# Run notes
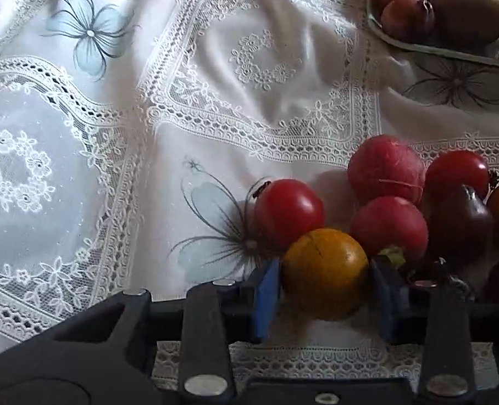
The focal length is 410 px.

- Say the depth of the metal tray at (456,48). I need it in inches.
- ~9.6 in
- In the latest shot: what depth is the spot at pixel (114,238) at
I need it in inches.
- ~7.5 in
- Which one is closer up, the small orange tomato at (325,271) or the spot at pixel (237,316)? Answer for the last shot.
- the spot at pixel (237,316)
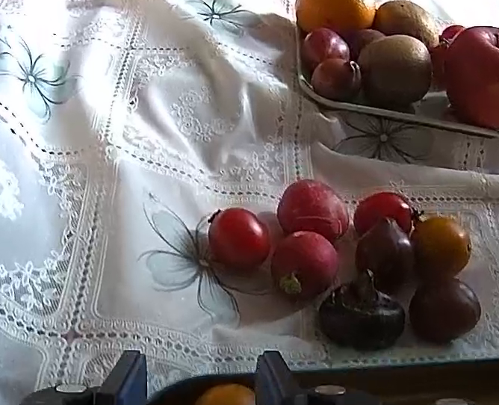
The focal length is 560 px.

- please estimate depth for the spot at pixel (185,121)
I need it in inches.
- ~15.1 in
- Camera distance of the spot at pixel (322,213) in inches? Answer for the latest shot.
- ~12.6 in
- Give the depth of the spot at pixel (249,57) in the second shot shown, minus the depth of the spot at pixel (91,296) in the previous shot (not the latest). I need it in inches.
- 9.6 in
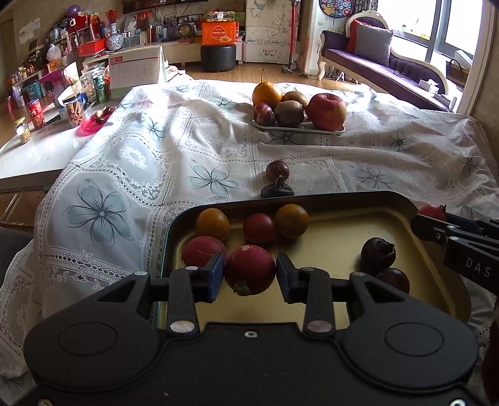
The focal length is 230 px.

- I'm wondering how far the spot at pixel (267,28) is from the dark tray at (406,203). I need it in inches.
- ~113.9 in
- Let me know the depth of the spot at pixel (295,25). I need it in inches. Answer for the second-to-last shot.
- ~18.7 in
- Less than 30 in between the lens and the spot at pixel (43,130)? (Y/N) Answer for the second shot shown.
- Y
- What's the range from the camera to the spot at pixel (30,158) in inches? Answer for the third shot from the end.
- ~7.3 in
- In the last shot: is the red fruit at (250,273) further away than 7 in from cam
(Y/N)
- N
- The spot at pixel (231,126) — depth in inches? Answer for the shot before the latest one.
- ~15.1 in
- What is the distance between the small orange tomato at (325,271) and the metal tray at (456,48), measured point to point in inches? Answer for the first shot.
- ~7.9 in
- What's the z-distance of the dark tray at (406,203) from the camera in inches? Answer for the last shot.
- ~10.7 in
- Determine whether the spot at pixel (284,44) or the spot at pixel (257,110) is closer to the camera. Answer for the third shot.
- the spot at pixel (257,110)
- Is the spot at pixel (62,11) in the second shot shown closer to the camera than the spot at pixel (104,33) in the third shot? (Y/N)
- Y
